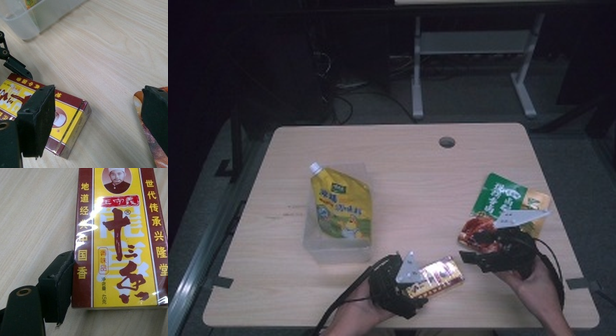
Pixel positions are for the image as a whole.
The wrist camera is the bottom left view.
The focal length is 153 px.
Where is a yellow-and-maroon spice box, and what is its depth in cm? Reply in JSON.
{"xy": [122, 238], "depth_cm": 8.5}
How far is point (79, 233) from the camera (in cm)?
8.8
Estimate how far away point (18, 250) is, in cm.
12.2
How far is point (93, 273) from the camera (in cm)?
7.9
